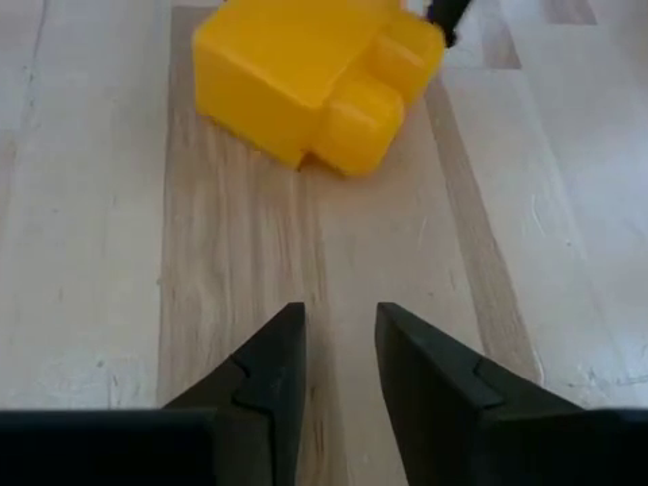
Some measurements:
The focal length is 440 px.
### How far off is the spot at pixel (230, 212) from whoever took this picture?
~13.0 cm

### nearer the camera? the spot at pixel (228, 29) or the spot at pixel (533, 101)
the spot at pixel (228, 29)

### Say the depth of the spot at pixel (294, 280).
~12.5 cm

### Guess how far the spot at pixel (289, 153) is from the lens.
~13.4 cm

